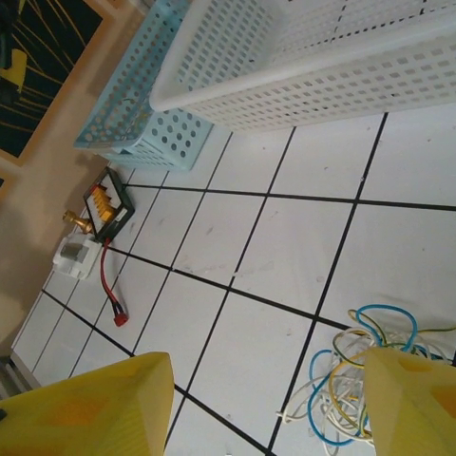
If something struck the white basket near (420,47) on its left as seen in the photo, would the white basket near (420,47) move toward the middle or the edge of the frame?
The edge
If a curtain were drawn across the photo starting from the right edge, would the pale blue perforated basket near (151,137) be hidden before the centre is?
No
